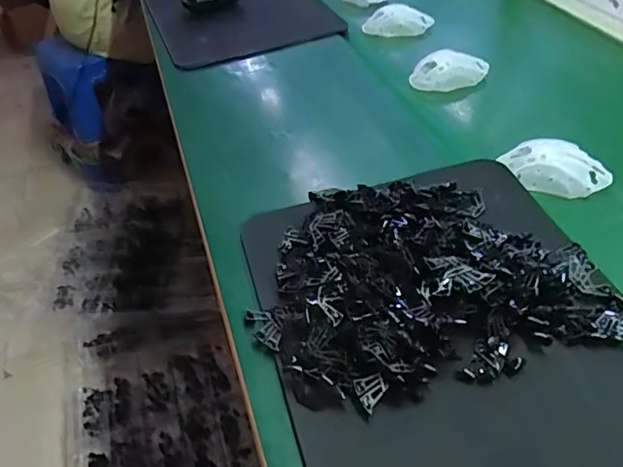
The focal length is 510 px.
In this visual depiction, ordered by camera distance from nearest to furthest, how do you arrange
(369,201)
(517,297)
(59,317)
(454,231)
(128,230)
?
(517,297) → (454,231) → (369,201) → (59,317) → (128,230)

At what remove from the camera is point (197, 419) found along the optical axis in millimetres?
1105

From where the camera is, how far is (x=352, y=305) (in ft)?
1.402

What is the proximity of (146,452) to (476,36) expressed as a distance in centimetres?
115.1

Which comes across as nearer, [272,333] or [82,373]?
[272,333]

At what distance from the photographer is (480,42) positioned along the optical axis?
44.54 inches

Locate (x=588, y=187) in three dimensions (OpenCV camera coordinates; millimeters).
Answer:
(297, -49, 549)

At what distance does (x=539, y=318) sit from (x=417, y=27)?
63.7 centimetres

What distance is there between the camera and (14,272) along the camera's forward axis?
1.498 m

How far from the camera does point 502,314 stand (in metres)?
0.414

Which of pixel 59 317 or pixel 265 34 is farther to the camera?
pixel 59 317

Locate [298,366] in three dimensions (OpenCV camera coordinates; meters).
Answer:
(-0.011, 0.105, 0.405)

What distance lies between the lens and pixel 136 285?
4.225 feet

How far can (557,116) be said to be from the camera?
119.0 cm

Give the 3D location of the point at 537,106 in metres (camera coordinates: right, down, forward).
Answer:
(0.522, -0.292, 1.181)

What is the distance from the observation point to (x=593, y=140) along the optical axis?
1.201 m

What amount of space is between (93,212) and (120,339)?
472mm

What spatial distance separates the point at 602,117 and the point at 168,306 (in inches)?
43.68

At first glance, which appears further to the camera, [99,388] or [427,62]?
[99,388]

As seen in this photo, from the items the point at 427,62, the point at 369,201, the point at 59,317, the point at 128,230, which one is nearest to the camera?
the point at 369,201

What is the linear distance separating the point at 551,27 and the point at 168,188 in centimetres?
104.5

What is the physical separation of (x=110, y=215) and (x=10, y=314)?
14.66 inches

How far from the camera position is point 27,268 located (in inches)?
58.84
